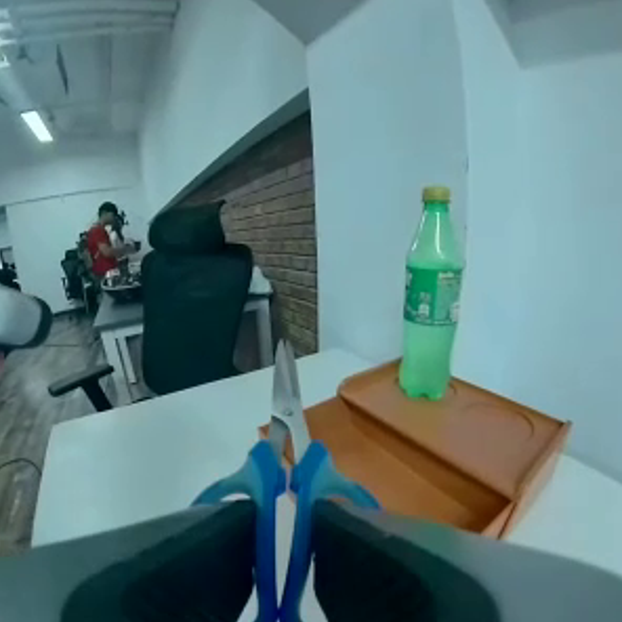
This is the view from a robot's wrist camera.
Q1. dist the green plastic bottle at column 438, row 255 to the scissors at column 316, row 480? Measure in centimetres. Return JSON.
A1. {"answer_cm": 27.5}

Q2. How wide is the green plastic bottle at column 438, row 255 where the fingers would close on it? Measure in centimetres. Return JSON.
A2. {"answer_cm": 5.6}

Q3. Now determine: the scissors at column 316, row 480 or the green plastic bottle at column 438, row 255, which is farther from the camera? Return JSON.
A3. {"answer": "green plastic bottle"}

